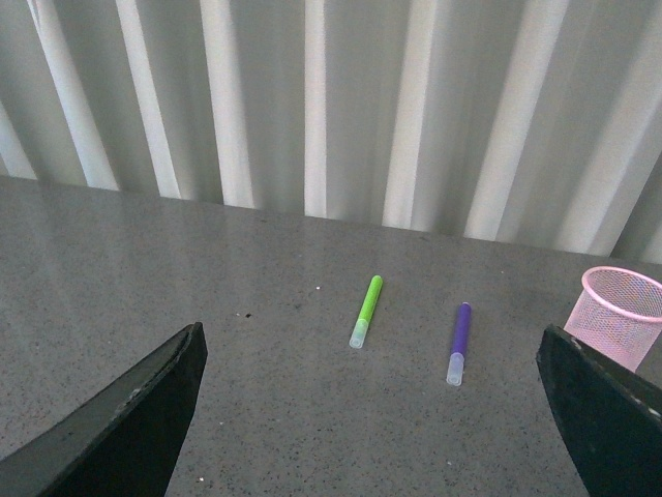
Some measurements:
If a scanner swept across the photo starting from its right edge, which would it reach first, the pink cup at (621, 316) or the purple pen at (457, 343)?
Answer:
The pink cup
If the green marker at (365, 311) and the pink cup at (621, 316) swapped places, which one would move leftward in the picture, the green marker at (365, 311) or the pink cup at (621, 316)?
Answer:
The pink cup
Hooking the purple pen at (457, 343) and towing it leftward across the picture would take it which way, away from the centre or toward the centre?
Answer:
Toward the centre
